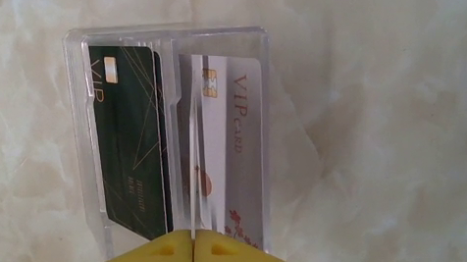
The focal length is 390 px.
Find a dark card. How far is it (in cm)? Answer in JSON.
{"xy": [130, 150], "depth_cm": 16.4}
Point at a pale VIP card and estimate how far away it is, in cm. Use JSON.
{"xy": [236, 150], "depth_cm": 13.9}
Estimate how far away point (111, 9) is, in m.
0.187
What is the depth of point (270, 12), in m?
0.193
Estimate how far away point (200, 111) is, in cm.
15.1
